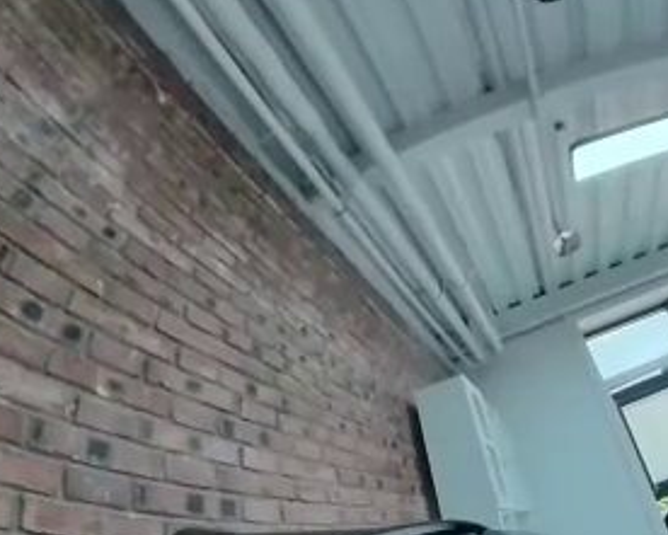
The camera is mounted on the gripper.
How much distance separates the camera from pixel <659, 146>? Answer in m. A rough figure will do.
=> 1.3 meters
How much distance lies between pixel <165, 279> and pixel <342, 473>, point to point? Answer in m. A rough figure will do.
=> 0.7 meters
What depth does the camera see pixel <642, 357> at? Answer in m. A rough figure will do.
=> 2.3 meters
Guess how far pixel <584, 160> is from the lens. Answer in m. A rough figure will do.
=> 1.5 meters
